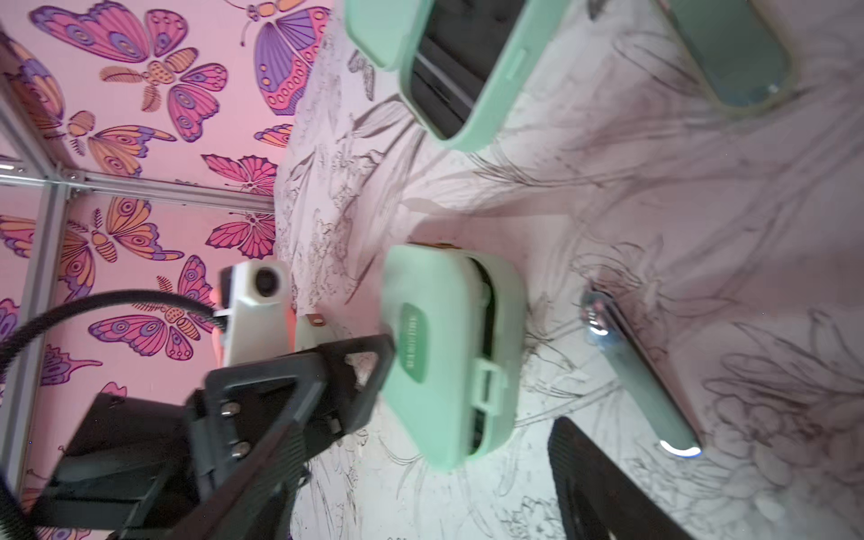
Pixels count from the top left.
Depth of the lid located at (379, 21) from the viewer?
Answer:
24.9 cm.
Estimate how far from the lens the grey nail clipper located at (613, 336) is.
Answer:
11.4 cm from the camera.
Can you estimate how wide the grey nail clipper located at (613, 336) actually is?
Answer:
About 1.2 cm across.
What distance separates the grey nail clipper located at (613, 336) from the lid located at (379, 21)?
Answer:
Close to 27.3 cm.
